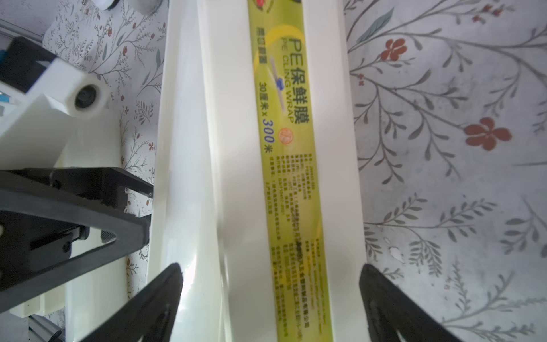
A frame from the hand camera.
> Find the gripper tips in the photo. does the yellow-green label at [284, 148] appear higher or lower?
Higher
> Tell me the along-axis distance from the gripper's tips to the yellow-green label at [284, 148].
1.4 in
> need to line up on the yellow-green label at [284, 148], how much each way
Right: 0.3 in, then up: 2.0 in
